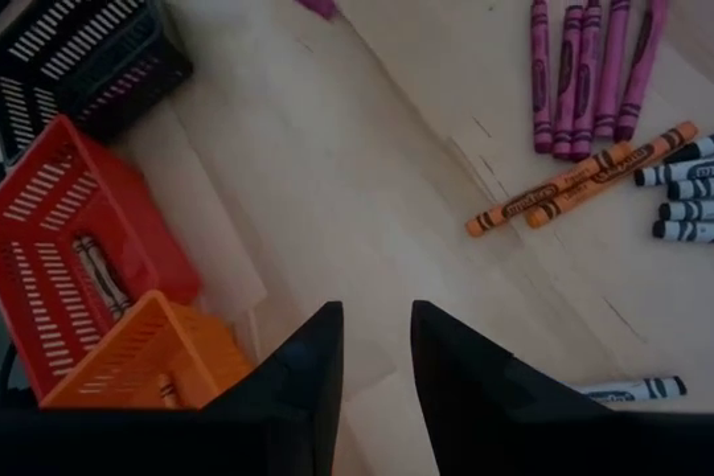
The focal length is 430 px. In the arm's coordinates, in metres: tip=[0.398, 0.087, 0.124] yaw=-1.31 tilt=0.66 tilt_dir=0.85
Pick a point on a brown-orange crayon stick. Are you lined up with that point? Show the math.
Brown-orange crayon stick: at (680, 136)
Spot straight below the gripper: (455, 316)
Offset right in the picture ≈ 0.106 m
Offset up in the picture ≈ 0.082 m
Picture right, in the arm's axes = (cos(yaw), sin(yaw)) = (cos(-1.31), sin(-1.31)) = (0.258, -0.966)
Picture up, in the arm's axes = (-sin(yaw), cos(yaw)) = (0.966, 0.258)
Move = offset right · picture right + offset up · picture up = 0.106 · (0.258, -0.966) + 0.082 · (0.966, 0.258) = (0.107, -0.081) m
Goal = tip + move = (0.398, 0.087) + (0.107, -0.081) = (0.505, 0.006) m
Distance to move = √(0.107² + (-0.081)²) = 0.134 m
Lined up (within 0.02 m)? 0.134 ≥ 0.02, so no
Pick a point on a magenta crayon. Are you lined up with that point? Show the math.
Magenta crayon: at (641, 50)
Spot straight below the gripper: (455, 316)
Offset right in the picture ≈ 0.096 m
Offset up in the picture ≈ 0.128 m
Picture right, in the arm's axes = (cos(yaw), sin(yaw)) = (cos(-1.31), sin(-1.31)) = (0.258, -0.966)
Picture up, in the arm's axes = (-sin(yaw), cos(yaw)) = (0.966, 0.258)
Move = offset right · picture right + offset up · picture up = 0.096 · (0.258, -0.966) + 0.128 · (0.966, 0.258) = (0.148, -0.060) m
Goal = tip + move = (0.398, 0.087) + (0.148, -0.060) = (0.546, 0.027) m
Distance to move = √(0.148² + (-0.060)²) = 0.160 m
Lined up (within 0.02 m)? 0.160 ≥ 0.02, so no
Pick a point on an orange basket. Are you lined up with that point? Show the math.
Orange basket: at (115, 370)
Spot straight below the gripper: (455, 316)
Offset right in the picture ≈ -0.196 m
Offset up in the picture ≈ -0.033 m
Picture right, in the arm's axes = (cos(yaw), sin(yaw)) = (cos(-1.31), sin(-1.31)) = (0.258, -0.966)
Picture up, in the arm's axes = (-sin(yaw), cos(yaw)) = (0.966, 0.258)
Move = offset right · picture right + offset up · picture up = -0.196 · (0.258, -0.966) + (-0.033) · (0.966, 0.258) = (-0.082, 0.181) m
Goal = tip + move = (0.398, 0.087) + (-0.082, 0.181) = (0.316, 0.268) m
Distance to move = √((-0.082)² + 0.181²) = 0.199 m
Lined up (within 0.02 m)? 0.199 ≥ 0.02, so no
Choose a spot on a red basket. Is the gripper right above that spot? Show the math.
Red basket: at (72, 193)
Spot straight below the gripper: (455, 316)
Offset right in the picture ≈ -0.274 m
Offset up in the picture ≈ 0.091 m
Picture right, in the arm's axes = (cos(yaw), sin(yaw)) = (cos(-1.31), sin(-1.31)) = (0.258, -0.966)
Picture up, in the arm's axes = (-sin(yaw), cos(yaw)) = (0.966, 0.258)
Move = offset right · picture right + offset up · picture up = -0.274 · (0.258, -0.966) + 0.091 · (0.966, 0.258) = (0.017, 0.288) m
Goal = tip + move = (0.398, 0.087) + (0.017, 0.288) = (0.415, 0.375) m
Distance to move = √(0.017² + 0.288²) = 0.289 m
Lined up (within 0.02 m)? 0.289 ≥ 0.02, so no
